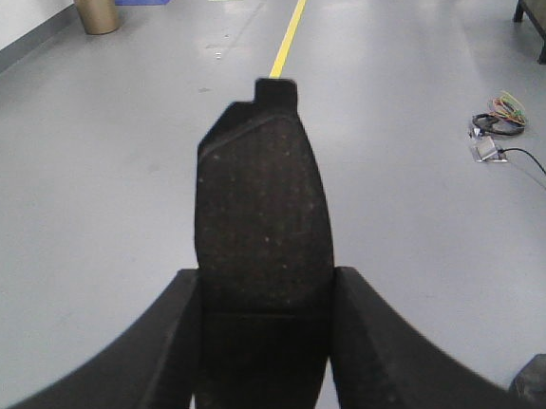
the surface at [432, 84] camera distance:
2354 mm
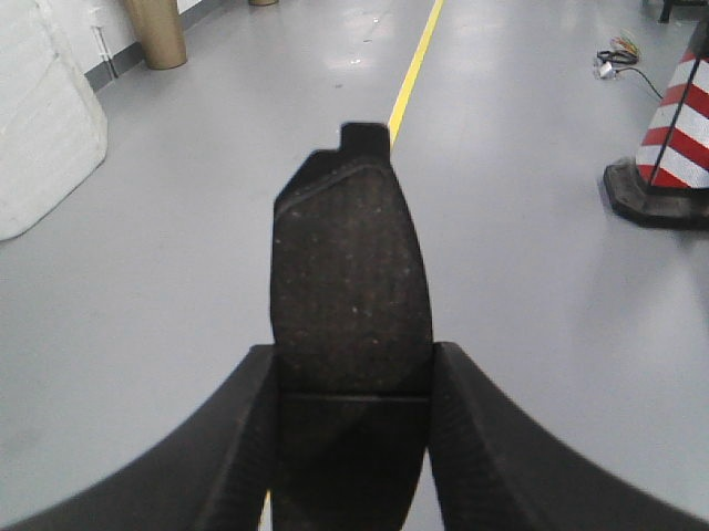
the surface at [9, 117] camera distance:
1855 mm
